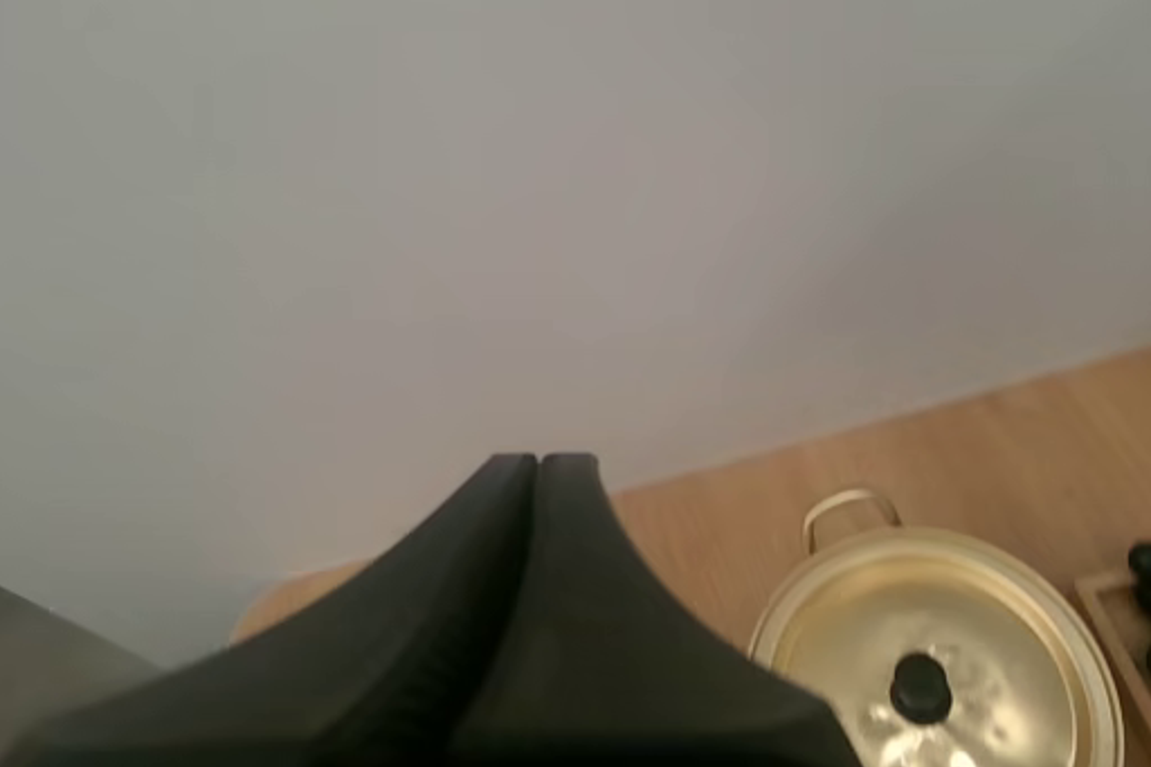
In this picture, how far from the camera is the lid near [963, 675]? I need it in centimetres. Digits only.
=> 41.4
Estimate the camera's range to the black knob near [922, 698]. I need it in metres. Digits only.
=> 0.393
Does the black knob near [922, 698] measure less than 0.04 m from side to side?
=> Yep
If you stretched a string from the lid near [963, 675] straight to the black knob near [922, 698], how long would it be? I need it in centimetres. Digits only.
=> 3.4
